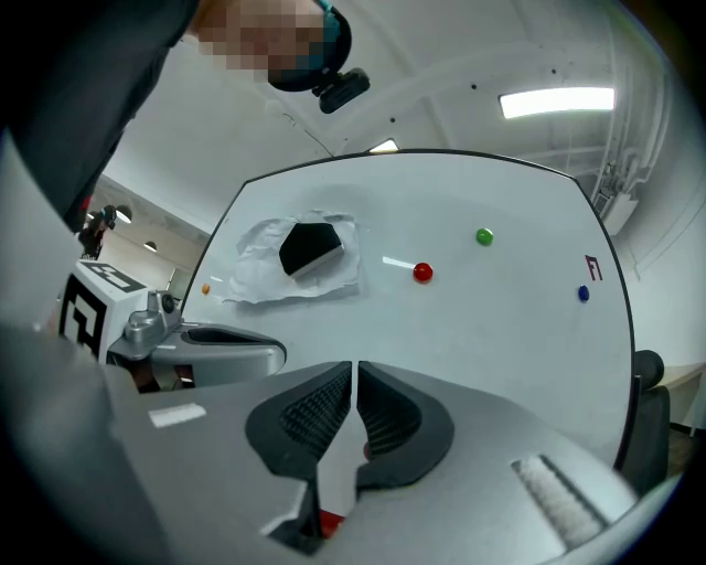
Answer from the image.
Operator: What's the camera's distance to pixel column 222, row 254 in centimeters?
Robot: around 40.8 cm
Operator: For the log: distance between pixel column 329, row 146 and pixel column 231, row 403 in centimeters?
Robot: around 282.7 cm
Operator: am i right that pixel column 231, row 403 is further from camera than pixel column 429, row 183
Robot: nope
